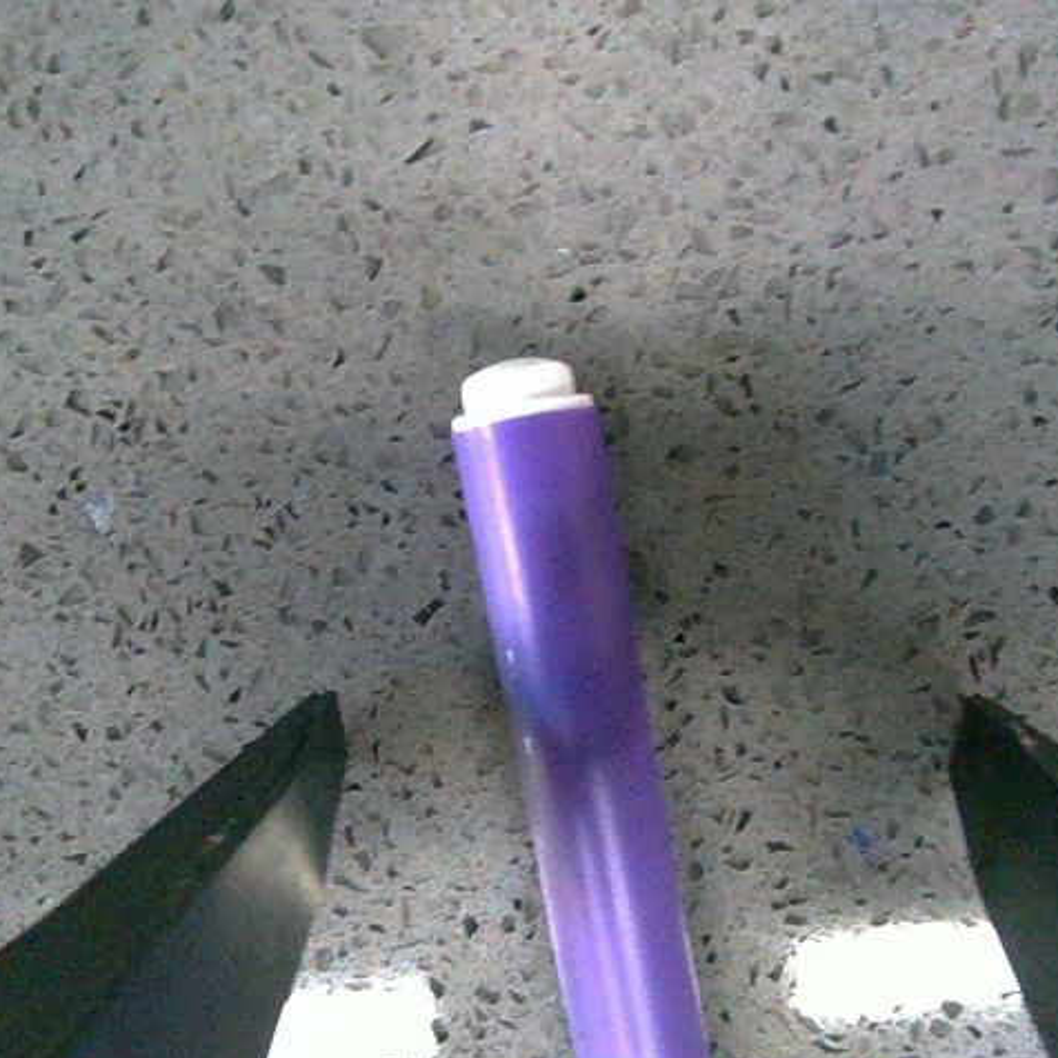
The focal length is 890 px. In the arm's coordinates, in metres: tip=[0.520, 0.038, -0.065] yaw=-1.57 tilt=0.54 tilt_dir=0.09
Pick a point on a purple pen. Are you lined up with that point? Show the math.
Purple pen: at (581, 759)
Spot straight below the gripper: (635, 733)
Offset right in the picture ≈ -0.006 m
Offset up in the picture ≈ -0.001 m
Picture right, in the arm's axes = (cos(yaw), sin(yaw)) = (cos(-1.57), sin(-1.57)) = (0.001, -1.000)
Picture up, in the arm's axes = (-sin(yaw), cos(yaw)) = (1.000, 0.001)
Move = offset right · picture right + offset up · picture up = -0.006 · (0.001, -1.000) + (-0.001) · (1.000, 0.001) = (-0.001, 0.006) m
Target = tip + move = (0.520, 0.038) + (-0.001, 0.006) = (0.519, 0.044) m
Length of the move = √((-0.001)² + 0.006²) = 0.006 m
Lined up (within 0.02 m)? 0.006 < 0.02, so yes
